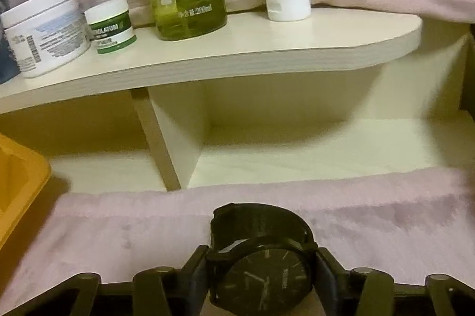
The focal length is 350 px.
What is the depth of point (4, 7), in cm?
20.7
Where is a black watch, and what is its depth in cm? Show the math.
Pixel: (262, 253)
Endpoints: (206, 255), (313, 268)
Span in pixels = sqrt((313 - 206)^2 + (268 - 255)^2) = 108 px
Real span: about 3.7 cm
Distance = focal length * real span / span in pixels = 350 * 3.7 / 108 = 12.0 cm
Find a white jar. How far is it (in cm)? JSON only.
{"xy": [46, 30], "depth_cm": 19.4}
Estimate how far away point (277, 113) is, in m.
0.288
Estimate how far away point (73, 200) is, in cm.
24.2
